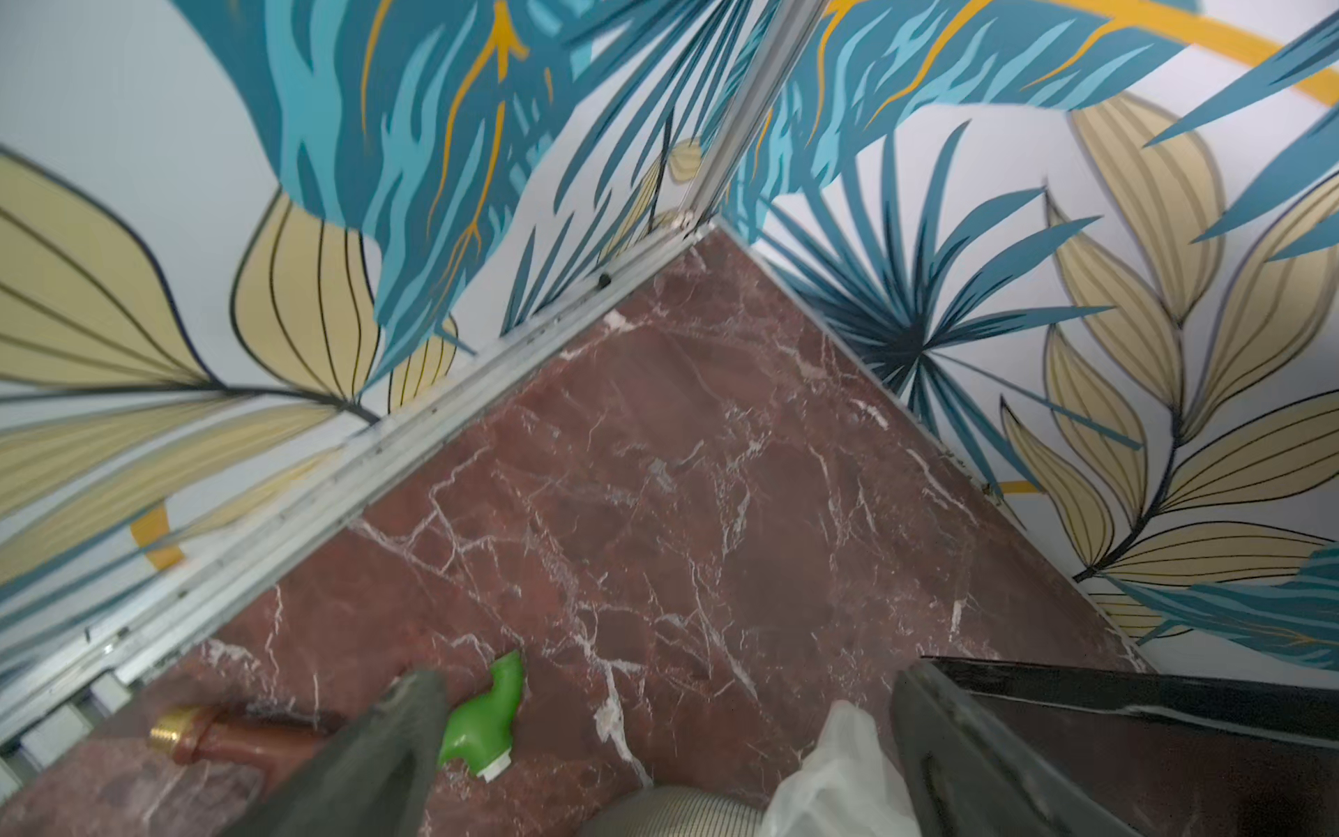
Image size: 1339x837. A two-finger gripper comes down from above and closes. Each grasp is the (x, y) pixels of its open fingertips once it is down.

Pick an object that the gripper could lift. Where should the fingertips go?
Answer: [[151, 704], [305, 774]]

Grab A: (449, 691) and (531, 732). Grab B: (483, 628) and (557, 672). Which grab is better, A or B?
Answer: A

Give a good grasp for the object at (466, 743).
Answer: [[440, 708], [530, 711]]

